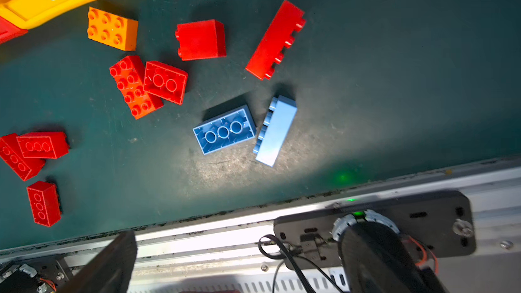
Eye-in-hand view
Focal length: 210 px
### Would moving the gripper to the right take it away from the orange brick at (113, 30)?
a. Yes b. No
a

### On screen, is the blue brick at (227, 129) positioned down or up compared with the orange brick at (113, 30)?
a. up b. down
b

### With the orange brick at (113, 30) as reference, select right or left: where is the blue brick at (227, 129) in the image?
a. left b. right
b

